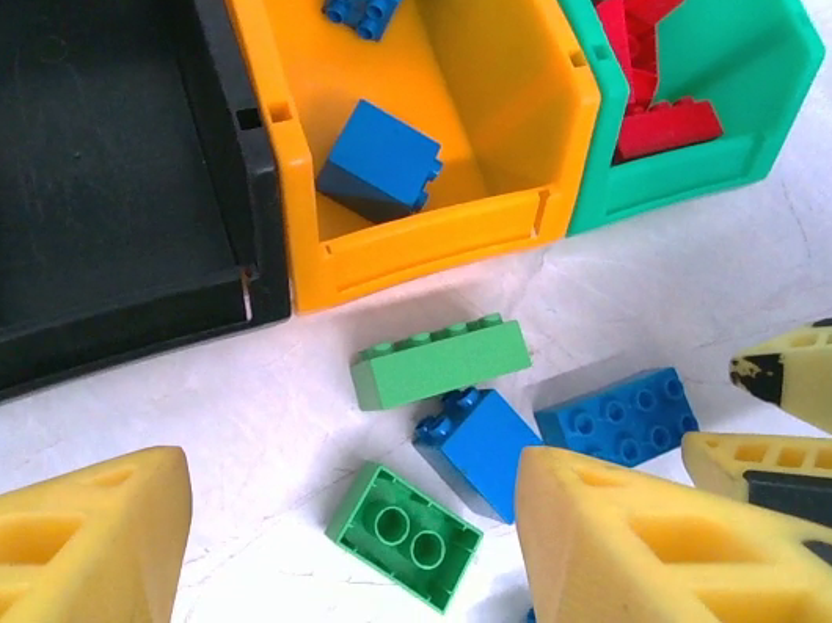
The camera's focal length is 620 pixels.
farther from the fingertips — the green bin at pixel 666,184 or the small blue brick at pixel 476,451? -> green bin
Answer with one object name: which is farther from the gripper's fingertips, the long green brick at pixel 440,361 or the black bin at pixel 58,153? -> black bin
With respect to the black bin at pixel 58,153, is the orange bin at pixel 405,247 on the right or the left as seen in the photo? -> right
